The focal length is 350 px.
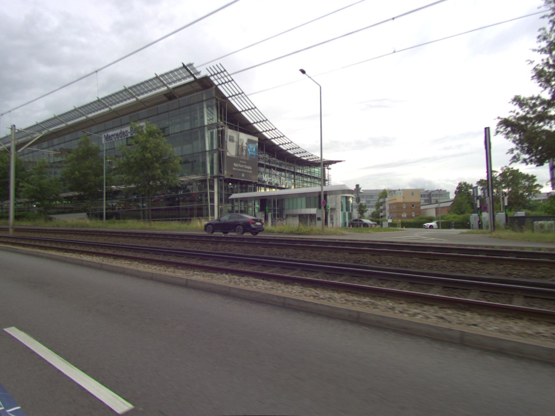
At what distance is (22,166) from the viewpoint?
58488mm

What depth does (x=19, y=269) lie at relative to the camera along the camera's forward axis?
28.5ft

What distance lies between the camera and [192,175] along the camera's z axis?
48.5m

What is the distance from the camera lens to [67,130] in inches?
2705

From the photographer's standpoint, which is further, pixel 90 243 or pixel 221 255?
pixel 90 243

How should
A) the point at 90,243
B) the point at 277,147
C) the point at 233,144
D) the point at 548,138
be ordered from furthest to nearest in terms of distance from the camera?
the point at 277,147 → the point at 233,144 → the point at 548,138 → the point at 90,243

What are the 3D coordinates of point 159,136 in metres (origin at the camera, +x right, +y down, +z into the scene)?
(-13.00, -7.67, 37.33)

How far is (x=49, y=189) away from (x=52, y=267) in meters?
49.0

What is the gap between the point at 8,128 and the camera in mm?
23448

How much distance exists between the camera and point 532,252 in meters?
9.05

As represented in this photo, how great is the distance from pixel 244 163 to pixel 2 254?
4458 cm

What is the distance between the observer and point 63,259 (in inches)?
399

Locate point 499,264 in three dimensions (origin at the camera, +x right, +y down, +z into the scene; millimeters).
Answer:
(4896, 1219, 7926)

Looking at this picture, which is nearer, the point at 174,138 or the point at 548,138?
the point at 548,138

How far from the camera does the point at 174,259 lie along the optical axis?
11.2 m

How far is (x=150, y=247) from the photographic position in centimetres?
1398

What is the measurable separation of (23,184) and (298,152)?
45.3 metres

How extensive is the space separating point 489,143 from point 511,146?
6759 millimetres

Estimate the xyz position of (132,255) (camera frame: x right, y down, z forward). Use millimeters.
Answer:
(-5379, 1721, 12575)

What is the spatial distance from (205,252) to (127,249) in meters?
4.03

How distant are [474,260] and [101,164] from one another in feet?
152

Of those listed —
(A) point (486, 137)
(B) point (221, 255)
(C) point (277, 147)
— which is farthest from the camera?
(C) point (277, 147)

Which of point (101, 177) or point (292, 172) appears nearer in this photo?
point (101, 177)
